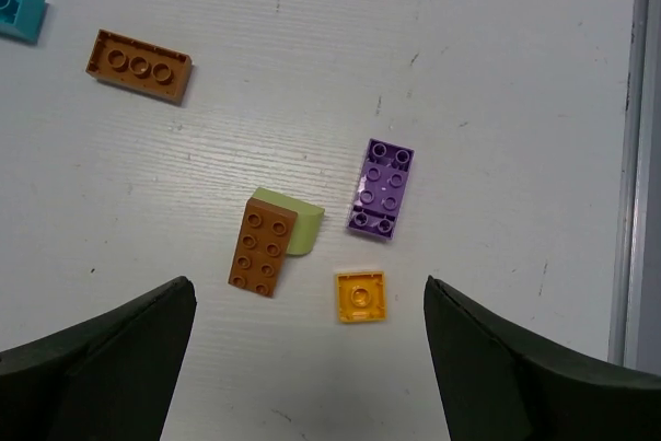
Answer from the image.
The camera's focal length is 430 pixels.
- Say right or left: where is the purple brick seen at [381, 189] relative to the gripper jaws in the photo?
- Right.
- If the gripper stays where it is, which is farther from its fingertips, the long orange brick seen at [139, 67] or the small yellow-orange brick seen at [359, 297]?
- The long orange brick.
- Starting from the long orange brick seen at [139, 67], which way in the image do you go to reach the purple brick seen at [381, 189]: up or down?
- Down.
